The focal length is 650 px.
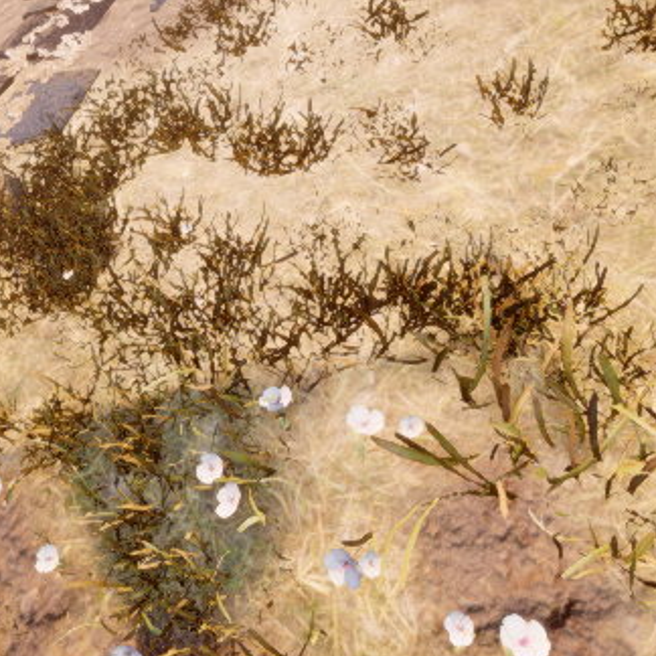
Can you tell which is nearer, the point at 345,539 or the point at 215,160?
the point at 345,539

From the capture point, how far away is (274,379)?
17.6 feet

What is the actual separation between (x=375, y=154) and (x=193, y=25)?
13.4ft

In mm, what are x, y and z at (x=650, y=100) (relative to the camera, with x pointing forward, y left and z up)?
(6202, -2979, 2158)

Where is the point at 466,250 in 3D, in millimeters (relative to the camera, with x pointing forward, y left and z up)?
(5426, -1102, 666)

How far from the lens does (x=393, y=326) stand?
18.0 ft

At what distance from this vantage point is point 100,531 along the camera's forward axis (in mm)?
4822

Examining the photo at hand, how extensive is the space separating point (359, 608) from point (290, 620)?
0.50 metres

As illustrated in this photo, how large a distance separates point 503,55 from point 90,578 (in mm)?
6441

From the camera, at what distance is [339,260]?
5.65m

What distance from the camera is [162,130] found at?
786 cm

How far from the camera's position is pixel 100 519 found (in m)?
5.30

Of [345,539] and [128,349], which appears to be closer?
[345,539]

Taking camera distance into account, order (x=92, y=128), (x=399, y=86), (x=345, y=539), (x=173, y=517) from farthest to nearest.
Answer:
(x=92, y=128), (x=399, y=86), (x=173, y=517), (x=345, y=539)

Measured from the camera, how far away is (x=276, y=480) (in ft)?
16.4

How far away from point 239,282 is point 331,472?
186 centimetres

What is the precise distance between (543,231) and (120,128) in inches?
208

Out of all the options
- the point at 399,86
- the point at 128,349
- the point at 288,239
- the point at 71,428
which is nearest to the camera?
the point at 71,428

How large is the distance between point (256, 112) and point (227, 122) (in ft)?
1.28

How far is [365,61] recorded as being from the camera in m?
7.58

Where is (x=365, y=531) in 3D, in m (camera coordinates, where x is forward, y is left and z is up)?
(4.66, -0.21, -1.31)

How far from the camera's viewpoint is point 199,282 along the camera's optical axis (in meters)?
6.18

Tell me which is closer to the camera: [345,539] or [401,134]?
[345,539]
